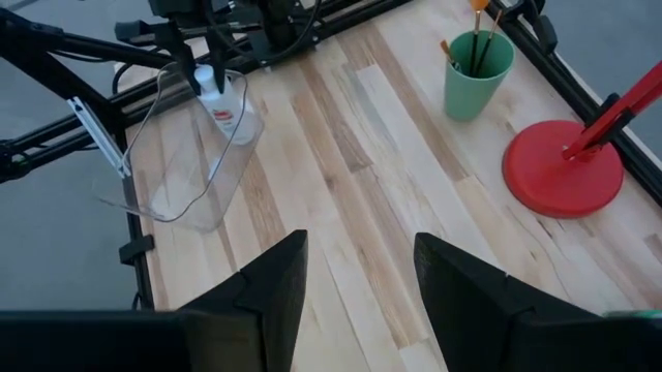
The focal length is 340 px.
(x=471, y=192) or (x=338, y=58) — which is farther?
(x=338, y=58)

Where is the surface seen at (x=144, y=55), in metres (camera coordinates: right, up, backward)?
(-0.315, 0.222, -0.560)

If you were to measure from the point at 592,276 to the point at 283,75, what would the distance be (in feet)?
1.921

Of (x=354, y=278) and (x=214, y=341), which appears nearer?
(x=214, y=341)

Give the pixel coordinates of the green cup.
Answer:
[480, 78]

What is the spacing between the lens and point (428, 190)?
0.517 metres

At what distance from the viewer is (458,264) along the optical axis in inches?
3.11

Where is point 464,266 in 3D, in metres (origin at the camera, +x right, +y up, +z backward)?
(0.031, -0.018, -0.079)

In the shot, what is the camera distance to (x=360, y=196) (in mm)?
531

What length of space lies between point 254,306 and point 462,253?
5.3 centimetres

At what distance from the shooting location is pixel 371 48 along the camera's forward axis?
63.7 centimetres

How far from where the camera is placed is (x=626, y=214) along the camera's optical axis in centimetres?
45.8

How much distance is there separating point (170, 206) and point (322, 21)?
0.443m

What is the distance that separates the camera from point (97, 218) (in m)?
1.645

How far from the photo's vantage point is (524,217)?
1.569ft

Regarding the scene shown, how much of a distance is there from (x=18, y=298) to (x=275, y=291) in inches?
84.27

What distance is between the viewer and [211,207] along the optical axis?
1.855 feet

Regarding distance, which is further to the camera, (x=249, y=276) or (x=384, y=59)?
(x=384, y=59)
